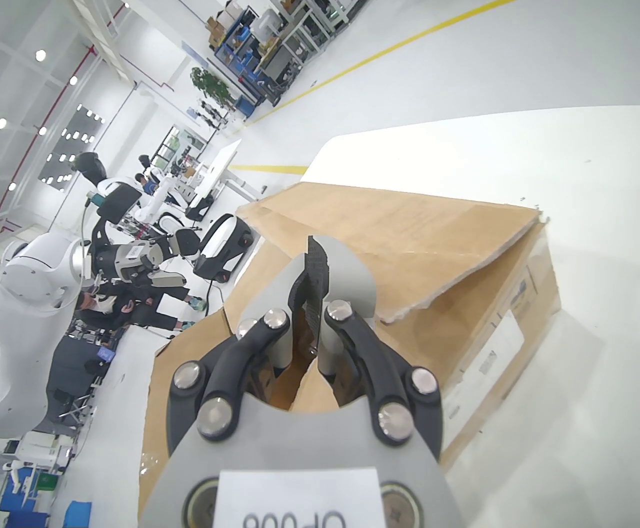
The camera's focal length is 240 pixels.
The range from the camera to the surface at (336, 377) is 0.09 m.
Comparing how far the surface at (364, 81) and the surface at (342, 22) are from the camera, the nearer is the surface at (364, 81).
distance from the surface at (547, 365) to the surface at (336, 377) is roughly 0.24 m
